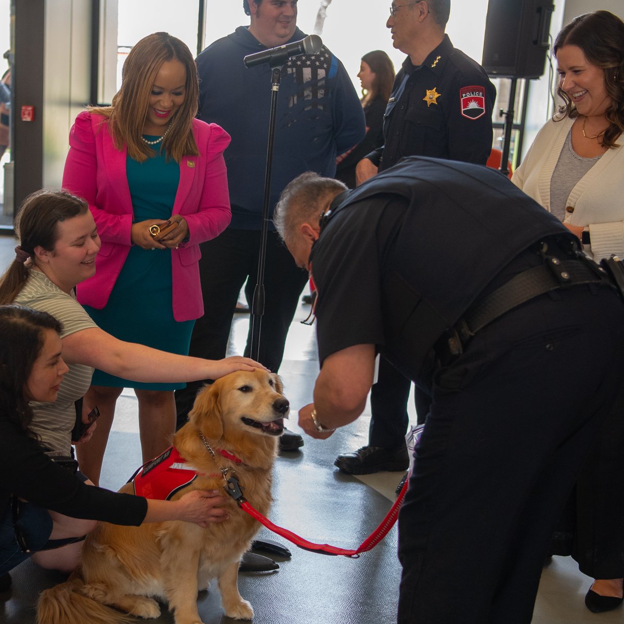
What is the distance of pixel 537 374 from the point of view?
1.26m

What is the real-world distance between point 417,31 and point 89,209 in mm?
1463

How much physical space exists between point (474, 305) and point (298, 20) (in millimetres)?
7809

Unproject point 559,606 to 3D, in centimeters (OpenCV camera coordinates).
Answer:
(73, 88, 211)

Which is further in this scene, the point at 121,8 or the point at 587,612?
the point at 121,8

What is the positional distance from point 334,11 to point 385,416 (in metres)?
6.78

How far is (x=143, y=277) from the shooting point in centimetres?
239

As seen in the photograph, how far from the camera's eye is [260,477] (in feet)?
6.61

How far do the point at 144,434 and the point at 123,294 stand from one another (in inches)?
20.1

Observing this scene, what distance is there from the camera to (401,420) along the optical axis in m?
2.94

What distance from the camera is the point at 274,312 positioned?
3.10m

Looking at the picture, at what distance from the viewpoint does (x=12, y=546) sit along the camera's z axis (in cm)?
173

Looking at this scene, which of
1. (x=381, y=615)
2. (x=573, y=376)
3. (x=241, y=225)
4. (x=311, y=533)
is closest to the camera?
(x=573, y=376)

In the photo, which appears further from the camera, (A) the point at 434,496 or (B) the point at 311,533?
(B) the point at 311,533

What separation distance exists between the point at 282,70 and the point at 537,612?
2.22 meters

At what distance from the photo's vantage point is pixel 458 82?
2.71m

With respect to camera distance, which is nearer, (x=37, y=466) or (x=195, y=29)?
(x=37, y=466)

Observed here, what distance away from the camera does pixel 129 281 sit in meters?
2.37

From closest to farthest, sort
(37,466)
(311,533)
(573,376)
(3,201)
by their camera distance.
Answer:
(573,376) → (37,466) → (311,533) → (3,201)

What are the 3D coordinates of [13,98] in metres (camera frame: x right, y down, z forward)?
(-3.23, -2.31, 7.69)

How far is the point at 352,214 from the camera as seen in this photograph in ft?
4.31

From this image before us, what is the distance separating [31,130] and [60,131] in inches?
18.8

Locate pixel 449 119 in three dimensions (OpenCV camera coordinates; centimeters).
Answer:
(53, -74, 273)
